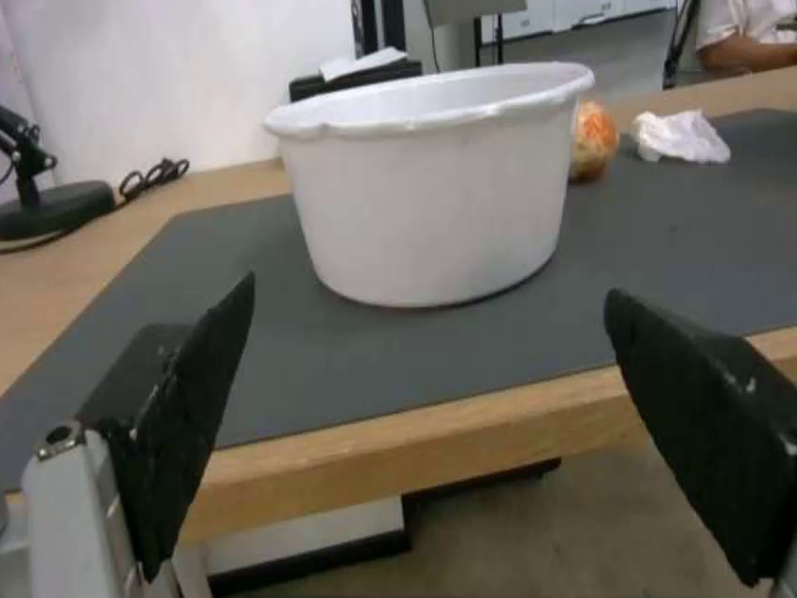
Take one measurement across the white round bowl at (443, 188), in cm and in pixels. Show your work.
Actual size ≈ 17.5 cm
Edge pixels: (298, 214), (569, 167)
Size in pixels = √((569 − 298)² + (214 − 167)²) = 275 px
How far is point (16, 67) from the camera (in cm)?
68.1
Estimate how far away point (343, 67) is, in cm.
65.1
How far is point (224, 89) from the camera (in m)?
0.750
